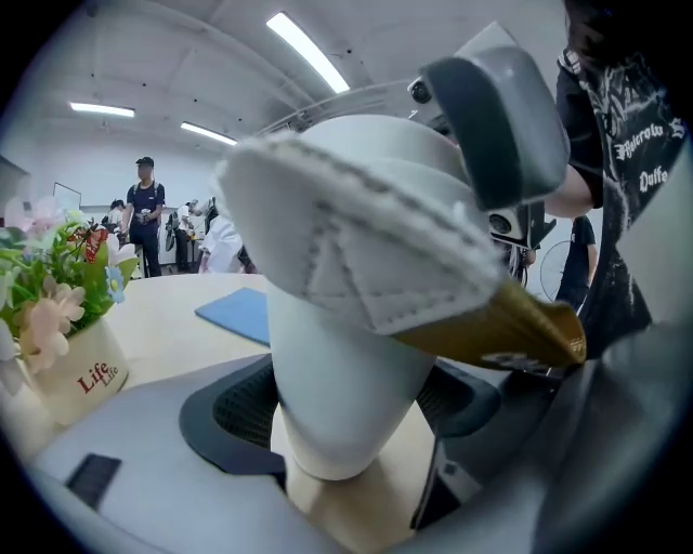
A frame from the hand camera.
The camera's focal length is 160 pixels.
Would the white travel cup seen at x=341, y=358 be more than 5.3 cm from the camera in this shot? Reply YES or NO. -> NO.
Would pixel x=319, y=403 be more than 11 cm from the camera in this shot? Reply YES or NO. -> NO.
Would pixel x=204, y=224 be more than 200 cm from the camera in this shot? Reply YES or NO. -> YES.
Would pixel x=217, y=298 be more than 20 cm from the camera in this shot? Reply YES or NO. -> YES.
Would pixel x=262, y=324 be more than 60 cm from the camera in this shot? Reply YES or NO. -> NO.
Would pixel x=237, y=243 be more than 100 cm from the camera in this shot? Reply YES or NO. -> NO.
